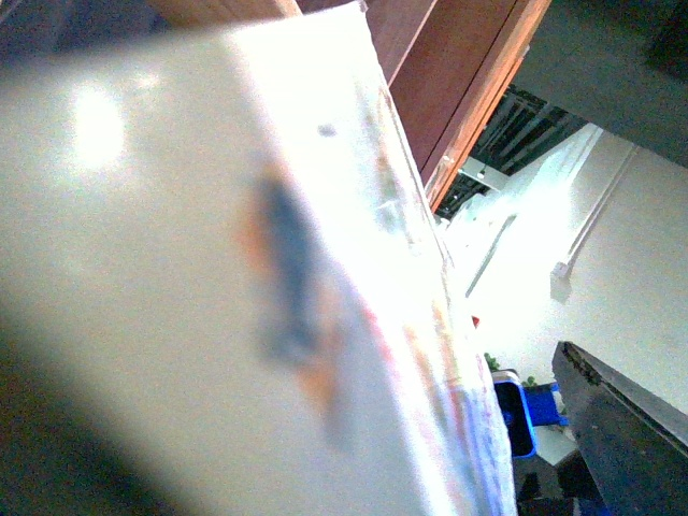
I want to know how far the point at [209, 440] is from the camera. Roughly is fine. approx. 7 cm
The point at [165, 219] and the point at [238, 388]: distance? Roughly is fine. approx. 3 cm
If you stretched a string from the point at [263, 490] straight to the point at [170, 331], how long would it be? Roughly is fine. approx. 3 cm
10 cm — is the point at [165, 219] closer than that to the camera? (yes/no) yes
